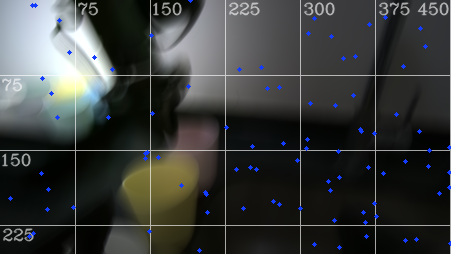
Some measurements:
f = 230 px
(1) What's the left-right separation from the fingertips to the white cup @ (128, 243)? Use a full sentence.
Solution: For the fingers to line up with the white cup @ (128, 243), the hand should shift 108 millimetres left.
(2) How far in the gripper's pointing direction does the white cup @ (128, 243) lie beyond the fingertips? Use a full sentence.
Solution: Along where the gripper points, the separation between its tips and the white cup @ (128, 243) is 92 millimetres.
